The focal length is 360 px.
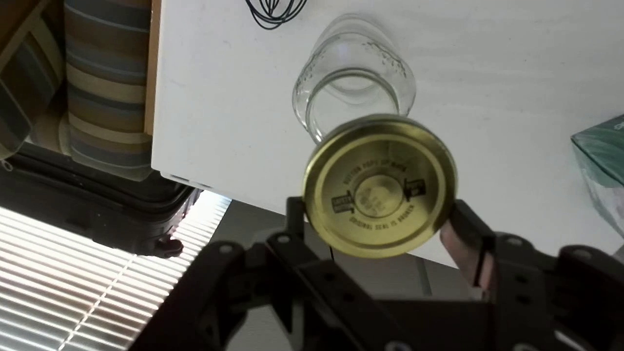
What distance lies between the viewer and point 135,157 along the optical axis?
1.759 feet

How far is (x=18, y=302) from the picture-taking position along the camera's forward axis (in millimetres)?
728

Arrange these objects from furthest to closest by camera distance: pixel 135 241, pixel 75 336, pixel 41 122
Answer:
pixel 135 241
pixel 75 336
pixel 41 122

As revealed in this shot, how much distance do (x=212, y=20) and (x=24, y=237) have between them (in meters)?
0.802

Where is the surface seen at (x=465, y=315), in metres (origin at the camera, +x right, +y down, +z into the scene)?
(0.038, 0.035, 0.090)

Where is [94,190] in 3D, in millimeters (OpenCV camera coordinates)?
(-472, 29, 773)

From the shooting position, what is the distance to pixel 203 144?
0.446m

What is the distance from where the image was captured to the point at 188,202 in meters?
0.962

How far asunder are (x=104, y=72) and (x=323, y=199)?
0.444 m

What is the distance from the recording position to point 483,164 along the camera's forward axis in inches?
16.22

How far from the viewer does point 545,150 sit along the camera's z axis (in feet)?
1.295

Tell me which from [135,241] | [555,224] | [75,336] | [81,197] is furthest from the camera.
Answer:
[135,241]

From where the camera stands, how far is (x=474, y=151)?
15.99 inches

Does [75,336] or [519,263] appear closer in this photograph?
[519,263]

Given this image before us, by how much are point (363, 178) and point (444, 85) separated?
0.891 ft

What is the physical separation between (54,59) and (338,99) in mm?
447

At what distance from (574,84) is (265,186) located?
1.170 ft

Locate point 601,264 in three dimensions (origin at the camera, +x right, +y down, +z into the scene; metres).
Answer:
(0.088, 0.027, 0.109)

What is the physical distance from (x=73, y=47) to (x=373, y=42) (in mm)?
419

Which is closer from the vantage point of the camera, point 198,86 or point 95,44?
point 198,86

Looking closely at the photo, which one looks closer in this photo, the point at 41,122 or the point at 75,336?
the point at 41,122

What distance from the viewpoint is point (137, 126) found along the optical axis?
1.669ft

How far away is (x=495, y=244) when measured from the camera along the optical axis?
0.122 m
